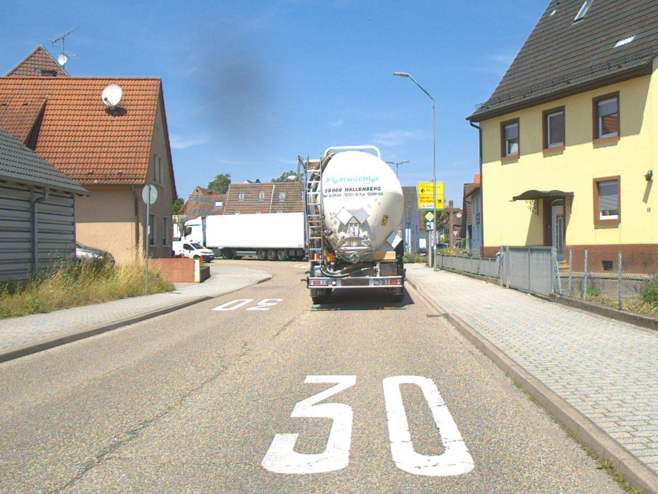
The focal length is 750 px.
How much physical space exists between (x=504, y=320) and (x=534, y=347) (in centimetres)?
373

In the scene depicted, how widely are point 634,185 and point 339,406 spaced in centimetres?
2079

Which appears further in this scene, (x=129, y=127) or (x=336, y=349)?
(x=129, y=127)

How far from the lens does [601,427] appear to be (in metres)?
5.78

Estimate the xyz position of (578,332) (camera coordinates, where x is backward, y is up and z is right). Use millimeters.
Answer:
(-11459, -1250, 3860)

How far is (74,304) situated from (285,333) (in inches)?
294

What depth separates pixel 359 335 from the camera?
13.1 metres

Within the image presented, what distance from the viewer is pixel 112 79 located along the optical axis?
36.2 metres

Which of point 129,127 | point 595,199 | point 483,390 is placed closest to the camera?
point 483,390

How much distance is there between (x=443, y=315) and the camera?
1643 cm

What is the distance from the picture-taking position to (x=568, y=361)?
886cm

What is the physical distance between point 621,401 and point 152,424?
4122 mm

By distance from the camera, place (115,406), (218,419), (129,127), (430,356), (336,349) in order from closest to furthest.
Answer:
(218,419), (115,406), (430,356), (336,349), (129,127)

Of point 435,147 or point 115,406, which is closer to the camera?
point 115,406

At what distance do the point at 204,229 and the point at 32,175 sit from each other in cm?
5357

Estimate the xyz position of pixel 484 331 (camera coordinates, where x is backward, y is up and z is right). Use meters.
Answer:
(-12.40, -1.33, 2.57)

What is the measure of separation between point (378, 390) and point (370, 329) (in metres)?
6.08

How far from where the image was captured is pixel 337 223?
58.8 ft

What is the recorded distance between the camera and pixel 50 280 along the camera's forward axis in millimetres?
19672

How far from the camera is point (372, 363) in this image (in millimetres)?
9960

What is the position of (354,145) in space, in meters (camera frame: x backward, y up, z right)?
(-18.56, 2.37, 0.62)

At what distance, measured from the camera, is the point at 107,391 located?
813cm

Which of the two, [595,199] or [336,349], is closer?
[336,349]
